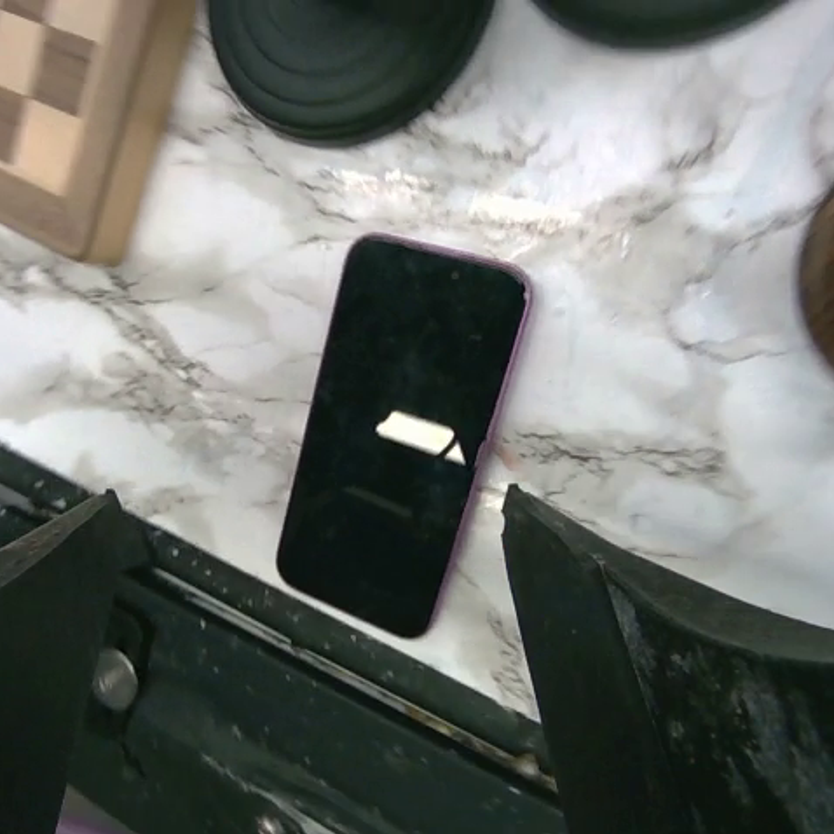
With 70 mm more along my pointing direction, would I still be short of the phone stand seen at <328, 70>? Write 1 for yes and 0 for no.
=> 1
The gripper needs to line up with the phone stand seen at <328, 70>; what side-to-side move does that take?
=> right 4 mm
